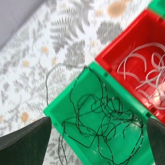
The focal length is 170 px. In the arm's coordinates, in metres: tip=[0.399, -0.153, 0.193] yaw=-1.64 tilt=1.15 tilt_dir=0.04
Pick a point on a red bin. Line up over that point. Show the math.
Red bin: at (112, 54)
Going straight down, the gripper lands at: (121, 134)
Error right in the picture: about -0.004 m
Error up in the picture: about 0.128 m
Picture right, in the arm's axes = (cos(yaw), sin(yaw)) = (cos(-1.64), sin(-1.64)) = (-0.069, -0.998)
Picture up, in the arm's axes = (-sin(yaw), cos(yaw)) = (0.998, -0.069)
Move = error right * picture right + error up * picture up = -0.004 * (-0.069, -0.998) + 0.128 * (0.998, -0.069) = (0.128, -0.005) m
New position = tip + move = (0.399, -0.153) + (0.128, -0.005) = (0.527, -0.158) m
Distance to move = sqrt(0.128^2 + (-0.005)^2) = 0.128 m
Already lined up (within 0.02 m)? 0.128 >= 0.02, so no
